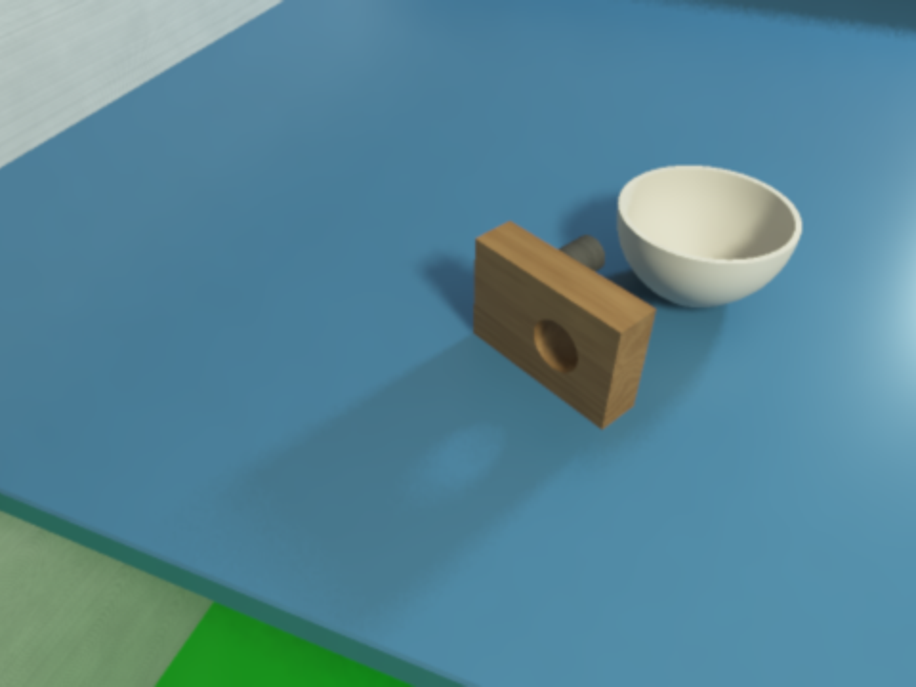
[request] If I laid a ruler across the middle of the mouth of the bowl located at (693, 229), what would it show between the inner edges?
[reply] Around 12 cm.
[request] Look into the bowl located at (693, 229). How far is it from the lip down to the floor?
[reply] Around 7 cm.
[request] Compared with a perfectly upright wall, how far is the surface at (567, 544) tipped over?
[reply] Around 90 degrees.
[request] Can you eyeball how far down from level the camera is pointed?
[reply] Around 43 degrees.
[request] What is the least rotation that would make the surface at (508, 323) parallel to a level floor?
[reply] Around 90 degrees.
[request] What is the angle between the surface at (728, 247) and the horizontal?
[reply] Around 49 degrees.
